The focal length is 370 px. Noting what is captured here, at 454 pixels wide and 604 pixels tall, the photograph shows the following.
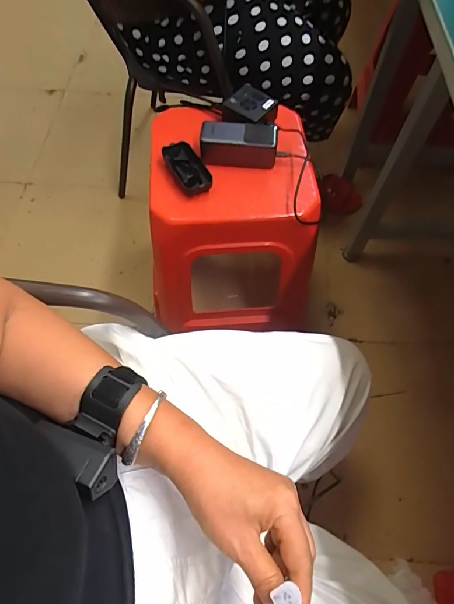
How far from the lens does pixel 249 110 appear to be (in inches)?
26.67

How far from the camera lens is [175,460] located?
0.27 metres

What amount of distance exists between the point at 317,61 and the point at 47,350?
868 millimetres

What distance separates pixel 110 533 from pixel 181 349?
0.20m

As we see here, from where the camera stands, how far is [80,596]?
0.663 feet

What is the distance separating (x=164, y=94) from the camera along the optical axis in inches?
39.16

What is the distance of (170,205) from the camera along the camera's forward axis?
62.9 cm

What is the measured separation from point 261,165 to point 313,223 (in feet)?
0.47

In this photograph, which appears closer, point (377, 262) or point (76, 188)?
point (377, 262)

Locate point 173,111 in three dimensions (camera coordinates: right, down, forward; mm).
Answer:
(-109, -389, 762)

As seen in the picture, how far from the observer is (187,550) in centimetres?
31.9

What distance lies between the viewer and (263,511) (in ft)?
0.82

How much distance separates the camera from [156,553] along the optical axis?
29.5cm

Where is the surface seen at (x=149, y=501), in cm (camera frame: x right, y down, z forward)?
(-6.6, 17.1, 31.3)

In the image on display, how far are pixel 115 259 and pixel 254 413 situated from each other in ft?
3.02

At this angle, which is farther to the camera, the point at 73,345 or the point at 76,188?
the point at 76,188

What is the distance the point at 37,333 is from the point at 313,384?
0.31 meters

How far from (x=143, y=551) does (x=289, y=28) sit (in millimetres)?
986

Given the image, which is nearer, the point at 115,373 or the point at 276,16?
the point at 115,373

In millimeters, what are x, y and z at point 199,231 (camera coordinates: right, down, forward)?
(-46, -118, 620)

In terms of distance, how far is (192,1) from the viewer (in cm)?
76.8

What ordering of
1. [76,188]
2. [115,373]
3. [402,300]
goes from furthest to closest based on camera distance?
[76,188] > [402,300] > [115,373]

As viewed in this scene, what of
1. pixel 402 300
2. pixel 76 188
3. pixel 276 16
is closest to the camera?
pixel 276 16
